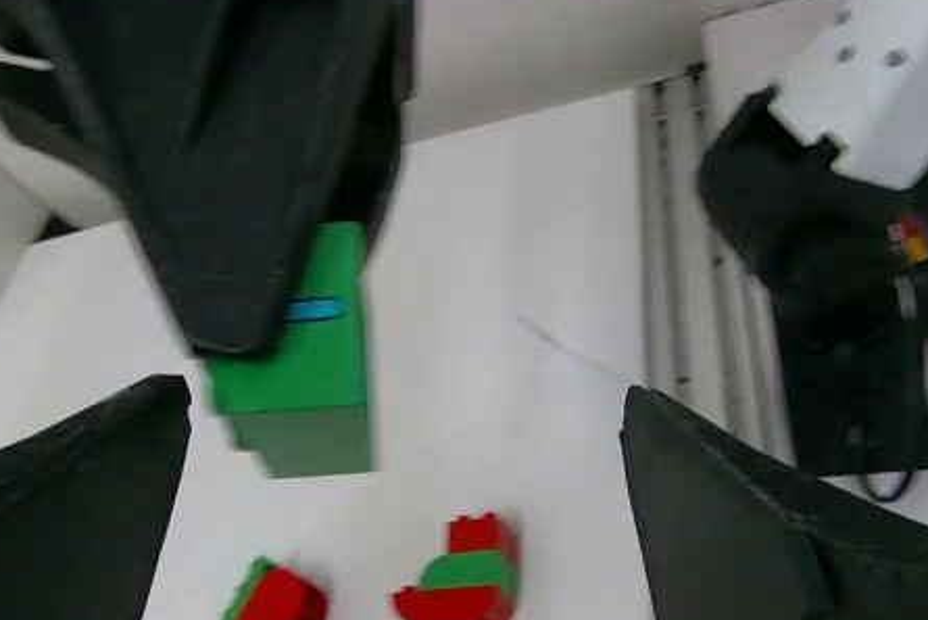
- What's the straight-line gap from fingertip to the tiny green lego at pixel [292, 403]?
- 3.5 cm.
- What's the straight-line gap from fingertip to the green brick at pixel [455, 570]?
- 31.9 cm.
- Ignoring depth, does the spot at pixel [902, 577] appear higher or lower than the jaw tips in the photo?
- Lower.
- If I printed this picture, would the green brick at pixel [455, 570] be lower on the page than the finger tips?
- Yes.
